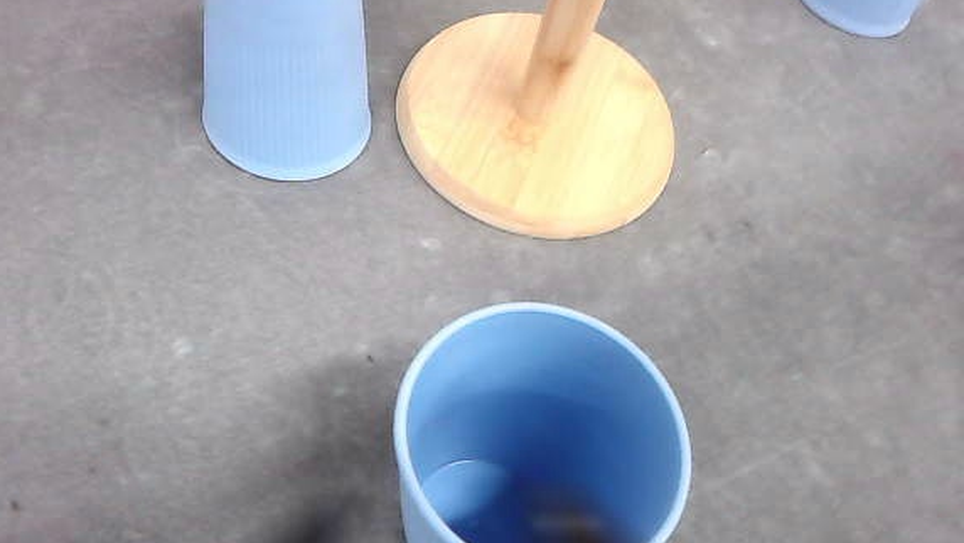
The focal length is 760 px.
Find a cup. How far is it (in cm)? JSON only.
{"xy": [287, 117], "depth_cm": 34.8}
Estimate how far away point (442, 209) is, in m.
0.385
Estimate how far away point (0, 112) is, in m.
0.372
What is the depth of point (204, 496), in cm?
29.8
